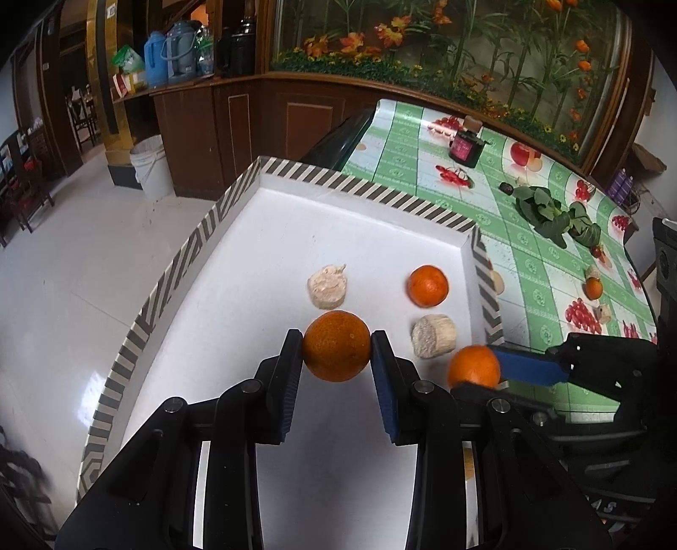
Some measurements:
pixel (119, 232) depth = 119.2cm
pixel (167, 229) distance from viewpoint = 124.6cm
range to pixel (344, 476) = 11.8cm
